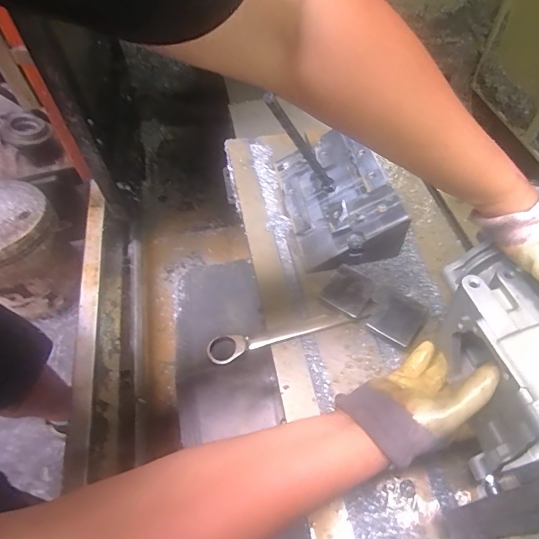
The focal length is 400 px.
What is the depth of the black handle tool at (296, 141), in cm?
63.4
